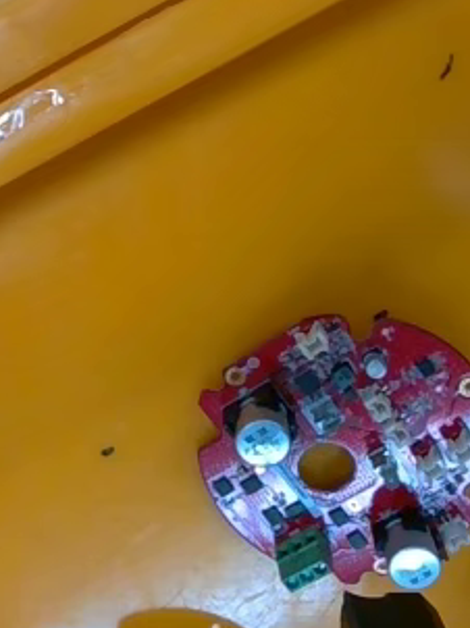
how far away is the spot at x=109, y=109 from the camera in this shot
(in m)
0.163 m
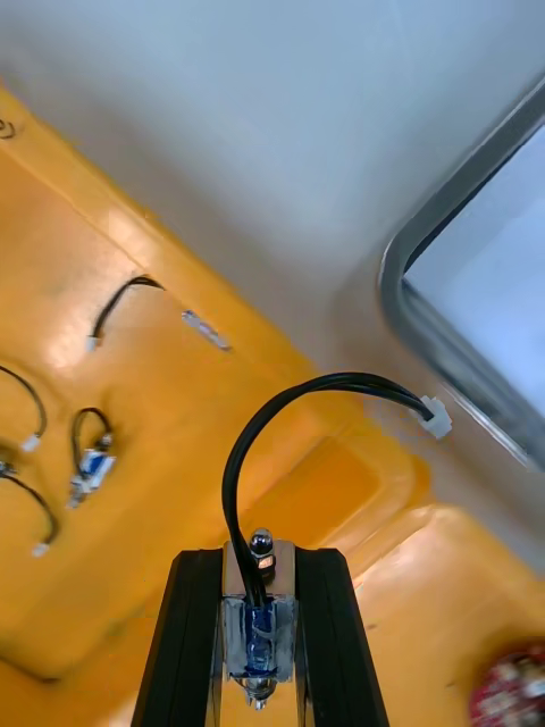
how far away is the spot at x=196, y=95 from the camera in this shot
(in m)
0.211 m
